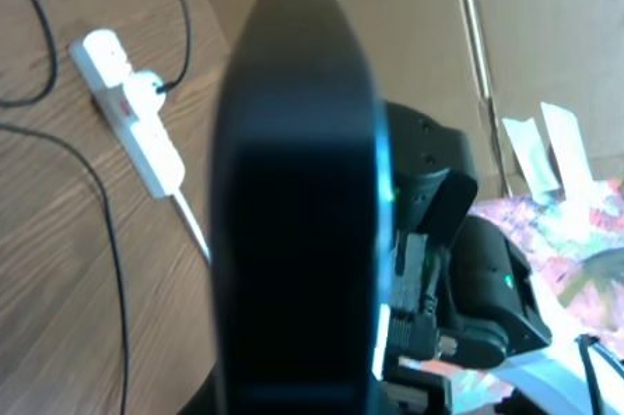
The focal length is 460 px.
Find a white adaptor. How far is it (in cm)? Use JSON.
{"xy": [122, 87], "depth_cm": 48.7}
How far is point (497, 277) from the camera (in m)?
0.250
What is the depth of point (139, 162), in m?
0.547
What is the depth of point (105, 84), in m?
0.499
